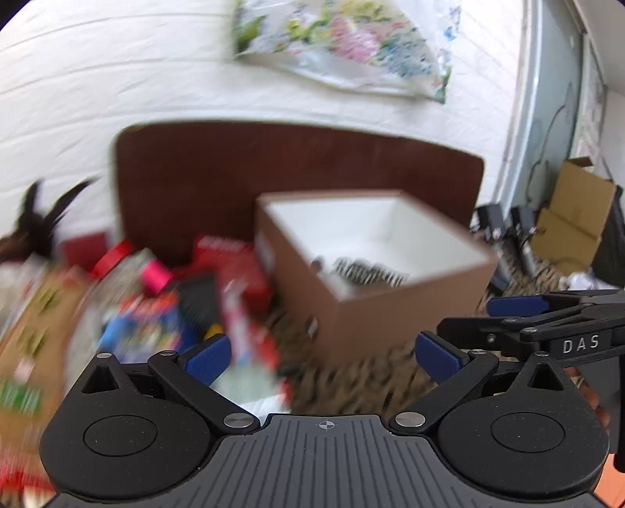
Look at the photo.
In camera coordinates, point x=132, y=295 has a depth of 0.276 m.
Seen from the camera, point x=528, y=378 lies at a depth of 0.067 m.
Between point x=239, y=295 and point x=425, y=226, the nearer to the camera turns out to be point x=239, y=295.
